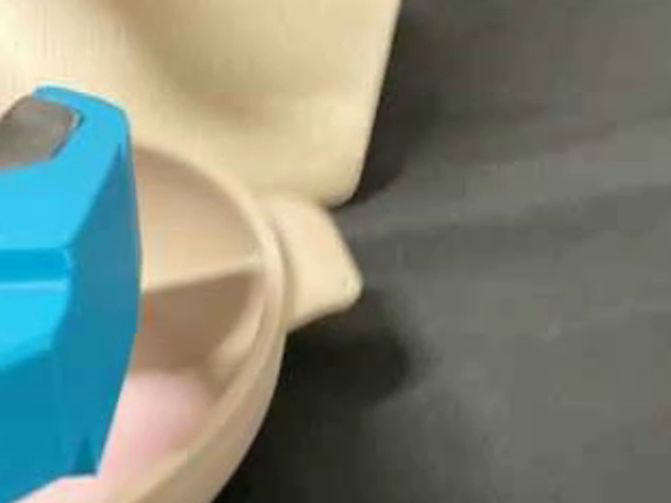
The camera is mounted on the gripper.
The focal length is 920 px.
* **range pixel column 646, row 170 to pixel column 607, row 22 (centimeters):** 11.7
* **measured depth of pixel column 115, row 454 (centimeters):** 24.1
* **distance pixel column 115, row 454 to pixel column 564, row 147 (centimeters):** 20.1
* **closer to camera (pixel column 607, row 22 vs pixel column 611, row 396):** pixel column 611, row 396
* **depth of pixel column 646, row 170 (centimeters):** 33.0
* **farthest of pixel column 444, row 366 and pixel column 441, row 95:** pixel column 441, row 95
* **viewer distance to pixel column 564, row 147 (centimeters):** 34.8
